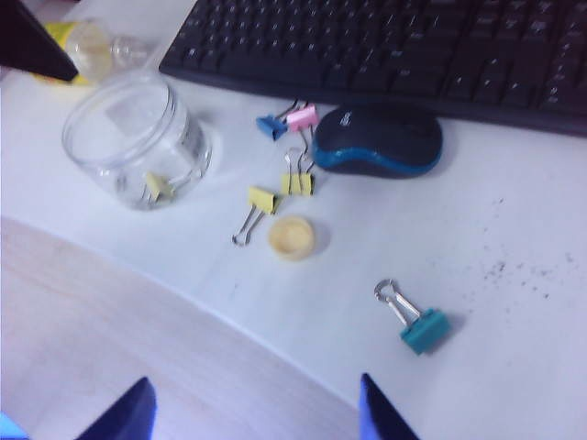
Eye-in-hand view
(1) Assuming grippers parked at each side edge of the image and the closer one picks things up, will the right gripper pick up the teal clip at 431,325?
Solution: Yes.
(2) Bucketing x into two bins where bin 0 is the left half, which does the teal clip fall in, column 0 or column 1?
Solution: Column 1.
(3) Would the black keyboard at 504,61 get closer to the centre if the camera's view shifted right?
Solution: Yes.
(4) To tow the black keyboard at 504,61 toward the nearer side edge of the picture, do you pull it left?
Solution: No.
